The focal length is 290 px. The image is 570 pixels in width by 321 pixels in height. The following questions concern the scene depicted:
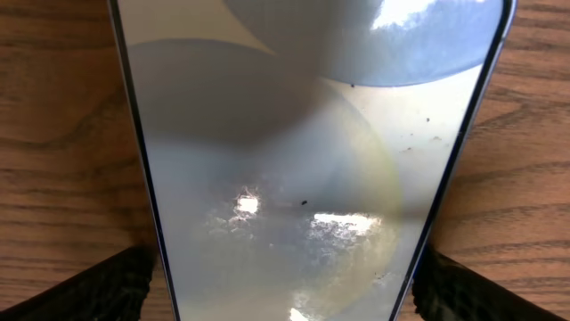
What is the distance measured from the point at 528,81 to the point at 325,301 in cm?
7.9

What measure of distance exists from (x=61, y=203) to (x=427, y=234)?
10.7 cm

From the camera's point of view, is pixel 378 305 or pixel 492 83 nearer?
pixel 492 83

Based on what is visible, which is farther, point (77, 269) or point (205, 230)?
point (77, 269)

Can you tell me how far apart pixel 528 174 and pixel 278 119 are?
68 mm

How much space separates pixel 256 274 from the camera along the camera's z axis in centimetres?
8.5

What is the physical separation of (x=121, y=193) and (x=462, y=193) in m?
0.098

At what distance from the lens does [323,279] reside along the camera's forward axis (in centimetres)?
8.5

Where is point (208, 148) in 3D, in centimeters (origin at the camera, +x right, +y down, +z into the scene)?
(-1.7, -0.3, 6.6)

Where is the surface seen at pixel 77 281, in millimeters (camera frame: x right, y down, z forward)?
(-50, 29, 69)

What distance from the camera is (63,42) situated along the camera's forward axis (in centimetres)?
6.4

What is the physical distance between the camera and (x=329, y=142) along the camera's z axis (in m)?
0.064

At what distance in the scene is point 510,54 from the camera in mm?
61

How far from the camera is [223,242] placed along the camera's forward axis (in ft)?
0.262

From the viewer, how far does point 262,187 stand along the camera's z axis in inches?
2.77

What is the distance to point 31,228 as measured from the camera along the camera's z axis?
92 millimetres

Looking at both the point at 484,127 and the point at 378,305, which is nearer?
the point at 484,127

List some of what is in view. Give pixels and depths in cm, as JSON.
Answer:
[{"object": "phone", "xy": [303, 160], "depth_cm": 6.6}]
